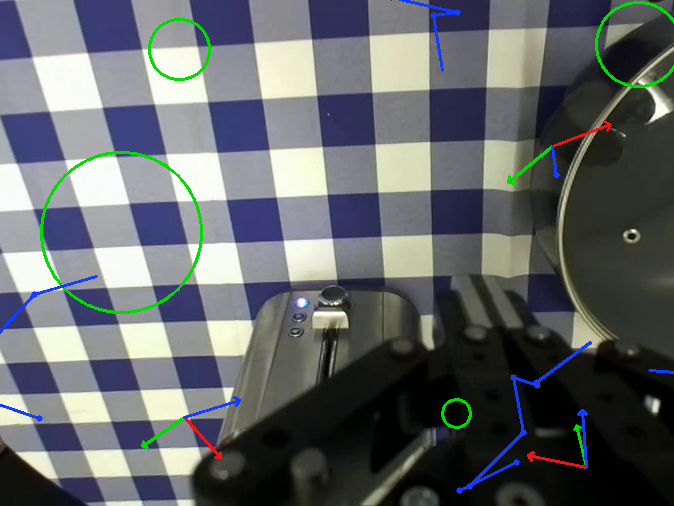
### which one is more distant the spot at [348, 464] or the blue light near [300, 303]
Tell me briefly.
The blue light near [300, 303] is further away.

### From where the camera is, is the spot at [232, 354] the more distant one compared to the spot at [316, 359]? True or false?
True

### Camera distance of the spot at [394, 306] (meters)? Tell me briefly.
Looks like 0.425 m.

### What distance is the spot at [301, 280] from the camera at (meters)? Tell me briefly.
Approximately 0.473 m.

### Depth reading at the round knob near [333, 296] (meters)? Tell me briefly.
I'd estimate 0.418 m.

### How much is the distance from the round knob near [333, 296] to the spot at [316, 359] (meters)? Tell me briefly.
My estimate is 0.062 m.

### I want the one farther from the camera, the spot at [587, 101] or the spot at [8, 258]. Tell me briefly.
The spot at [8, 258], by depth.

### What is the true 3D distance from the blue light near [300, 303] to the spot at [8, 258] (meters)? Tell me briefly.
Around 0.280 m.

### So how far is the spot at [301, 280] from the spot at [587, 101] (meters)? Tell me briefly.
The distance is about 0.277 m.

